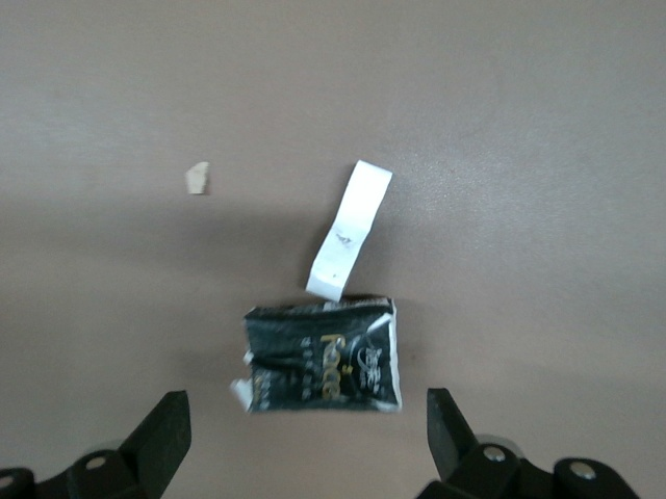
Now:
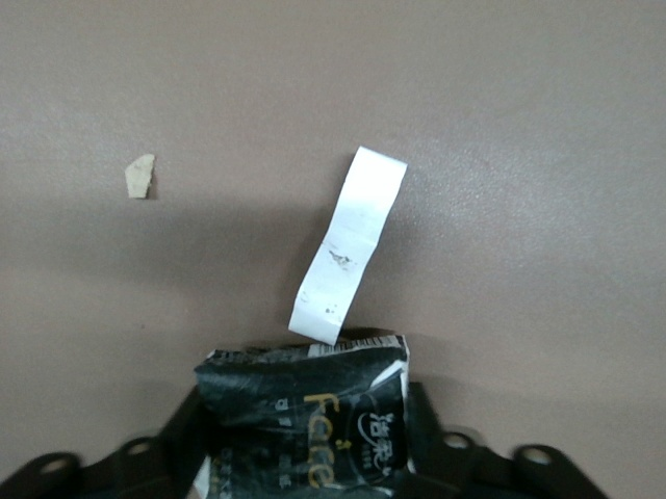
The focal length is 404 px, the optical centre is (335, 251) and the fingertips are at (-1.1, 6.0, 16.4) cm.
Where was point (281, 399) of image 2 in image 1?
[305, 337]
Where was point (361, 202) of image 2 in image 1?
[359, 199]
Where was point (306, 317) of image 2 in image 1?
[319, 281]
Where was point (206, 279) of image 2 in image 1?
[246, 254]
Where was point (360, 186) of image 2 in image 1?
[359, 188]
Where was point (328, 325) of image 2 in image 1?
[334, 287]
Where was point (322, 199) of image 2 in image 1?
[331, 196]
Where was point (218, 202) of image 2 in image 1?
[255, 197]
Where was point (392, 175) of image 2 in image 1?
[382, 180]
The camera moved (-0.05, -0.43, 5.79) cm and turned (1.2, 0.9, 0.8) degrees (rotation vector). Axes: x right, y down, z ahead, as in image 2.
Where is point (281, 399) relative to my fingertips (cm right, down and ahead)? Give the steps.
In image 1: (305, 337)
Lens distortion: small
Corrected for the turn = (305, 337) rotated by (-1.2, -0.9, -0.8) degrees = (300, 346)
Shift in y = 346 − 399 = -53 px
Pixels from centre = 346 − 251 = 95 px
Depth = (focal length × move down − pixels from centre × move ahead) ÷ shift = (404 × (-0.43) − 95 × 5.79) ÷ (-53) = (-173.72 − 550.05) ÷ (-53) = -723.77 ÷ (-53) = 13.7 cm
Right of the camera = (x − centre x) × depth ÷ focal length = (281 − 335) × 13.7 ÷ 404 = -1.8 cm
Down from the camera = (y − centre y) × depth ÷ focal length = (399 − 251) × 13.7 ÷ 404 = 5.0 cm
From the fingertips = (right, down, depth) − fingertips = (-1.8, 5.0, 13.7) − (-1.1, 6.0, 16.4) = (-0.7, -1.0, -2.7) cm
Would closing now pinch that exact spot? maybe
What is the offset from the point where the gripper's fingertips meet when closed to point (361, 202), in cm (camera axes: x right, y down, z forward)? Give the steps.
In image 1: (359, 199)
Lens distortion: small
Corrected for the turn = (359, 199) rotated by (-1.2, -0.9, -0.8) degrees = (352, 207)
Shift in x = 352 − 361 = -9 px, too small to triangulate
Depth ≈ 14.5 cm
Right of the camera = (x − centre x) × depth ÷ focal length = (361 − 335) × 14.5 ÷ 404 = 0.9 cm
Down from the camera = (y − centre y) × depth ÷ focal length = (202 − 251) × 14.5 ÷ 404 = -1.8 cm
From the fingertips = (right, down, depth) − fingertips = (0.9, -1.8, 14.5) − (-1.1, 6.0, 16.4) = (2.0, -7.8, -1.9) cm
Would closing now pinch that exact spot? no
